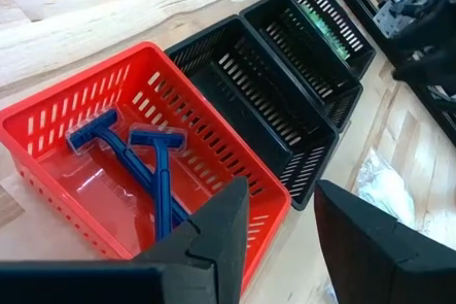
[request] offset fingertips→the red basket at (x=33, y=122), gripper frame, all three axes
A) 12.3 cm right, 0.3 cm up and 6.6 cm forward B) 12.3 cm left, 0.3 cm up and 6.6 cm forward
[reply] B
